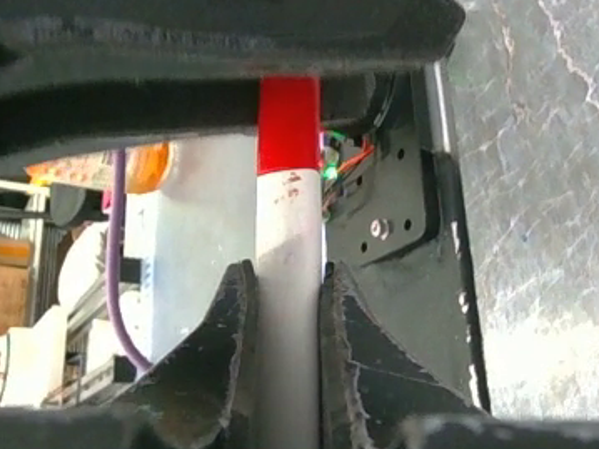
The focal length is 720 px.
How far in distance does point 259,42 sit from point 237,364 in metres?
0.048

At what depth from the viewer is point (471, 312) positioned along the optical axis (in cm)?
33.6

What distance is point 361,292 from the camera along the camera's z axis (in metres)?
0.408

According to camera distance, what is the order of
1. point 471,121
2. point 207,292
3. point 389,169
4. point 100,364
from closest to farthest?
point 471,121, point 389,169, point 207,292, point 100,364

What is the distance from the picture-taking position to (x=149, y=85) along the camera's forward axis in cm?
13.8

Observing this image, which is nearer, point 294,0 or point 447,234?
point 294,0

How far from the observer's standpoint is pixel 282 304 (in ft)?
0.393

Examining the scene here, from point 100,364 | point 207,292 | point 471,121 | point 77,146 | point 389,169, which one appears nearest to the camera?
point 77,146

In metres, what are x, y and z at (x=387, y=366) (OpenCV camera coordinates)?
(0.011, 0.018, 0.092)

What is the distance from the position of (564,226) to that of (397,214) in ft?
0.343

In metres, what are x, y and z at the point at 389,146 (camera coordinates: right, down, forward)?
(0.049, -0.043, 0.394)

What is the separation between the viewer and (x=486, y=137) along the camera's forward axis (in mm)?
340

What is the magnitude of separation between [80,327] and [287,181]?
88.8 centimetres

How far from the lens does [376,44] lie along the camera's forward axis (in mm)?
118

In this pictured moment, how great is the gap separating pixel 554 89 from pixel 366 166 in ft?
0.426

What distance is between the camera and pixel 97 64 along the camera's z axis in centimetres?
9.9

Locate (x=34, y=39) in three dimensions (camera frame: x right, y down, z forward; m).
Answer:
(-0.033, -0.023, 0.089)

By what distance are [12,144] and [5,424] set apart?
103mm

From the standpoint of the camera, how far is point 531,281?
304 mm

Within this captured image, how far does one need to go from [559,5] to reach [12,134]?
0.844 ft

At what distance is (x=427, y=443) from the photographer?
34mm

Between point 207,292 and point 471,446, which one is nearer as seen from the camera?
point 471,446
